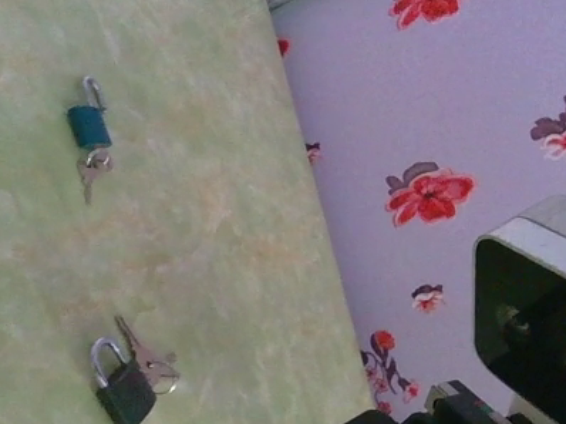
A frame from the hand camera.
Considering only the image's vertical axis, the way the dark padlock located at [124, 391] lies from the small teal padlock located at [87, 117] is down.
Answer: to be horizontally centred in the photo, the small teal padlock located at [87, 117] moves right.
